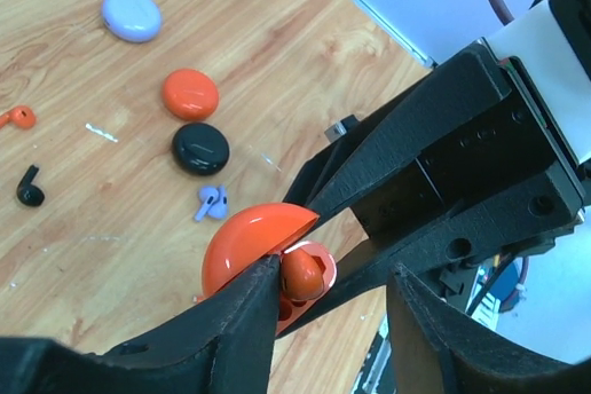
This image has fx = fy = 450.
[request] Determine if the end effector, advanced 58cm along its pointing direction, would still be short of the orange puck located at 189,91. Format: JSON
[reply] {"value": false}
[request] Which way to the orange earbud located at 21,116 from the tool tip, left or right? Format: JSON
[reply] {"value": "left"}
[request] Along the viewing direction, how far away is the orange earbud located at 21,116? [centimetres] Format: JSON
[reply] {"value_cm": 32.6}
